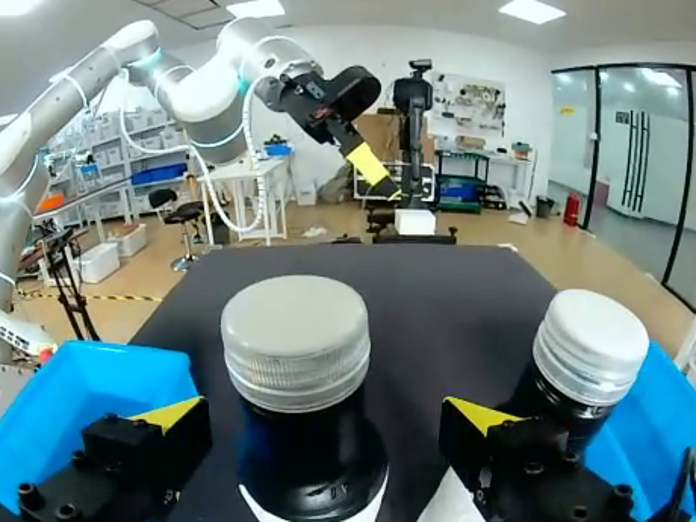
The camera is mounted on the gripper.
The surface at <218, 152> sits 0.47 metres from the camera.
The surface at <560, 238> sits 3.07 metres from the camera.
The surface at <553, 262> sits 2.48 metres from the camera.
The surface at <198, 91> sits 0.38 metres from the camera.
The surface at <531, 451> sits 0.06 metres from the camera.
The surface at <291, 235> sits 3.00 metres from the camera.
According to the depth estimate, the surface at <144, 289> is 2.02 metres from the camera.
